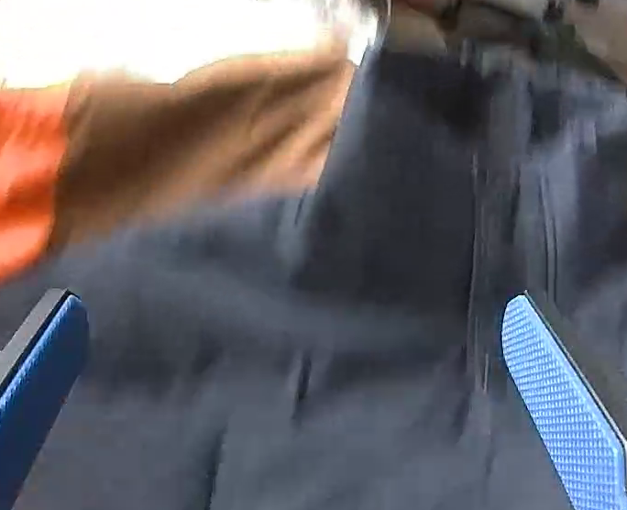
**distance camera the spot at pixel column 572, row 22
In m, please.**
Depth: 1.506m.

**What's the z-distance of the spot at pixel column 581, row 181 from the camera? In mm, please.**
286mm from the camera.

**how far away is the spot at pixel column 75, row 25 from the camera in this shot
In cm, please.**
34.8cm or so.

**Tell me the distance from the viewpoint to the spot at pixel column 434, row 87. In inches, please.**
Roughly 9.1in from the viewpoint.

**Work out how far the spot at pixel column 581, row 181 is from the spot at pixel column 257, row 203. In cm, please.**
Straight line: 17.8cm.

